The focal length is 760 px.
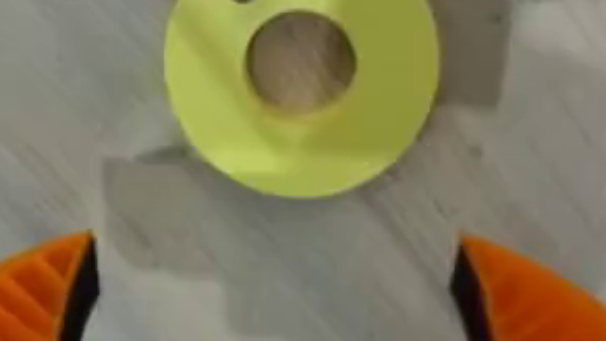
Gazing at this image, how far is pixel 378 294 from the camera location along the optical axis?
29.1 cm

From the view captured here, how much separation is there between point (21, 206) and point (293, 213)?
0.104 meters

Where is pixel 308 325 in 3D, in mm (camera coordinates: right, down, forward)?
(2, 61, 297)

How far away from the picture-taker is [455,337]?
0.296m

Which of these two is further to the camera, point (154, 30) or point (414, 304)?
point (414, 304)

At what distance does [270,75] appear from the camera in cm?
26.3

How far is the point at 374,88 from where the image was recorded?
249 mm

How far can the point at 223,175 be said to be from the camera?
0.278 metres

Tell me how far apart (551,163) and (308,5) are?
10.3 cm

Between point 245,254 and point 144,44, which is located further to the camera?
point 245,254

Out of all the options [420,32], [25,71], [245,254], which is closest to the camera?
[420,32]

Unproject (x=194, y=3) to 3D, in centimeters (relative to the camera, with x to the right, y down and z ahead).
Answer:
(-3.5, -5.3, 24.3)

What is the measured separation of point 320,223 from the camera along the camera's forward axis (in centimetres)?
28.3

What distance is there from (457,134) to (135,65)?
0.376ft

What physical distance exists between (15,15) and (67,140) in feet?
0.153

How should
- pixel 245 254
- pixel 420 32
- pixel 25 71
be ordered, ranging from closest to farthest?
pixel 420 32 < pixel 25 71 < pixel 245 254

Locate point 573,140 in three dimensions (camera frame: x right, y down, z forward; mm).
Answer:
(93, -10, 269)

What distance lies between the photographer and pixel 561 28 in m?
0.258

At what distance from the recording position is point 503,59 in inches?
10.29

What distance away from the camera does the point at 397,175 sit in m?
0.276

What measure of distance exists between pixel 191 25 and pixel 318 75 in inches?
1.83

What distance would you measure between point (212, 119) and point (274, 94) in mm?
25

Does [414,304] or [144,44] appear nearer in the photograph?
[144,44]
